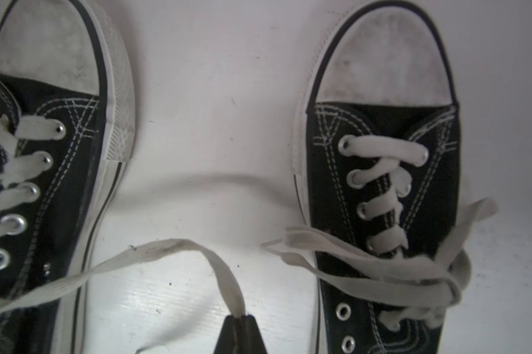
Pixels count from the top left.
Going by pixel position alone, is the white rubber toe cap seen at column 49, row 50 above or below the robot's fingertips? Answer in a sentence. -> The white rubber toe cap seen at column 49, row 50 appears above the robot's fingertips in the 2D image.
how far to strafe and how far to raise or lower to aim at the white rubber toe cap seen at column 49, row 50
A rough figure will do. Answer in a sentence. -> Shift it 0.09 metres to the left and 0.10 metres up.
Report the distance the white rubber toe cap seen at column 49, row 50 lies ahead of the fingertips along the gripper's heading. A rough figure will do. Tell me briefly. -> 0.07 metres from the fingertips.
